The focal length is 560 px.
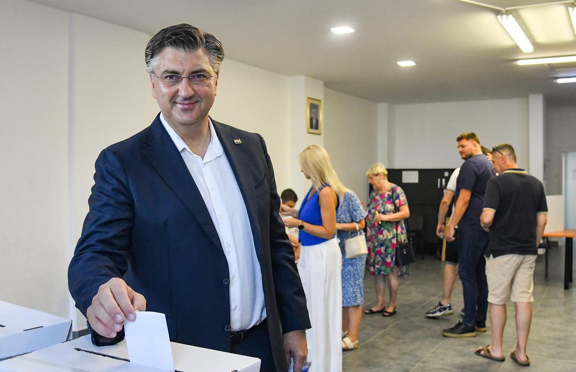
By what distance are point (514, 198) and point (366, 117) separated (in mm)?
7810

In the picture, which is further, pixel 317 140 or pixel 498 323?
pixel 317 140

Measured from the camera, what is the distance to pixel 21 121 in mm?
5018

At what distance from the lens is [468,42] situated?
6.78 m

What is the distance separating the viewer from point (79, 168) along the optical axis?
17.9ft

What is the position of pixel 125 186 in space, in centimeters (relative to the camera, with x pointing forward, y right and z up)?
(141, -40, 0)

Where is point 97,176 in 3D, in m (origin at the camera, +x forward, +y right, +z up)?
(1.43, -0.48, 0.02)

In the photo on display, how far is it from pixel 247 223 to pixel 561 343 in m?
4.54

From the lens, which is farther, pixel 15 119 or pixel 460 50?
pixel 460 50

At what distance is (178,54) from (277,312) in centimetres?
76

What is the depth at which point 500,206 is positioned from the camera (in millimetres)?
4412

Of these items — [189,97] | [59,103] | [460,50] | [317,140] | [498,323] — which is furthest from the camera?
[317,140]

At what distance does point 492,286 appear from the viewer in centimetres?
439

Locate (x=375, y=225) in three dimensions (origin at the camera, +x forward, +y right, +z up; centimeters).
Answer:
(593, 92, -41)

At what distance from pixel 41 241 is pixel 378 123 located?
875 cm

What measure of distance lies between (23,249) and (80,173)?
0.89m

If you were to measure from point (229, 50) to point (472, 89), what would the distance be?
17.6ft

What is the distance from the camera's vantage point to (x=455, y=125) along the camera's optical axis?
1239 centimetres

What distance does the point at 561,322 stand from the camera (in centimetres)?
575

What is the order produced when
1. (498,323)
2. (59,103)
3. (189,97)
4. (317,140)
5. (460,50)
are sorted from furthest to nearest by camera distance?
(317,140) > (460,50) > (59,103) > (498,323) > (189,97)

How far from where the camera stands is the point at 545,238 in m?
9.28

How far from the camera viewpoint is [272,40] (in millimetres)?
6698

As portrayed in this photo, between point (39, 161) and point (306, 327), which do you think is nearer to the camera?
point (306, 327)
